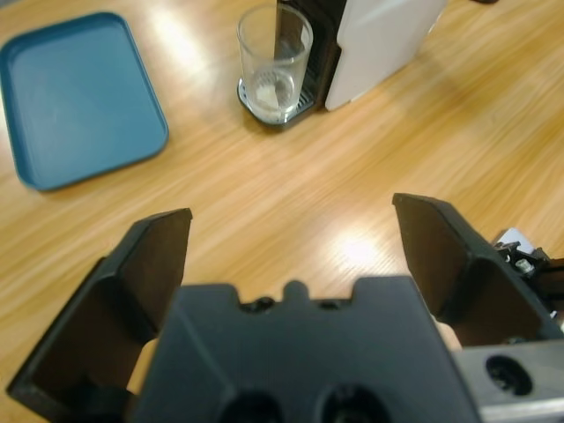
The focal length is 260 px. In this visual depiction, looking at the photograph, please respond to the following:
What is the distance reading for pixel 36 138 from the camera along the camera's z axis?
0.308m

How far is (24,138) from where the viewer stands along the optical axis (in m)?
0.306

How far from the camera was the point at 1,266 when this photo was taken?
10.64 inches

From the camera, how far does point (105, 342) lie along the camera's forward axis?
0.071 m

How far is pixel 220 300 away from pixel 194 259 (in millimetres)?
259

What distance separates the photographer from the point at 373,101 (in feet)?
1.249

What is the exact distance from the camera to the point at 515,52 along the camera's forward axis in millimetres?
447

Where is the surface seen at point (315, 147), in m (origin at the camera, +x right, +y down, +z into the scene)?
(0.036, -0.109, 0.351)

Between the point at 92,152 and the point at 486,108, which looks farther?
the point at 486,108

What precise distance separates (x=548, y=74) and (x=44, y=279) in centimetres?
81.3

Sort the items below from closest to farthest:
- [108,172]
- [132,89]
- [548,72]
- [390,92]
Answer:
1. [108,172]
2. [132,89]
3. [390,92]
4. [548,72]

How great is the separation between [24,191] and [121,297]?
34.0 centimetres

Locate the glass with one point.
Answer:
[274,60]

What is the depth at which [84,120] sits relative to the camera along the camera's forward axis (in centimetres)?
32.0

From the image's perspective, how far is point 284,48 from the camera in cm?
30.4

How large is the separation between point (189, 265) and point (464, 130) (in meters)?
0.428

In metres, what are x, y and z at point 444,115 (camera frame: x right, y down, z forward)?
(0.234, -0.168, 0.389)
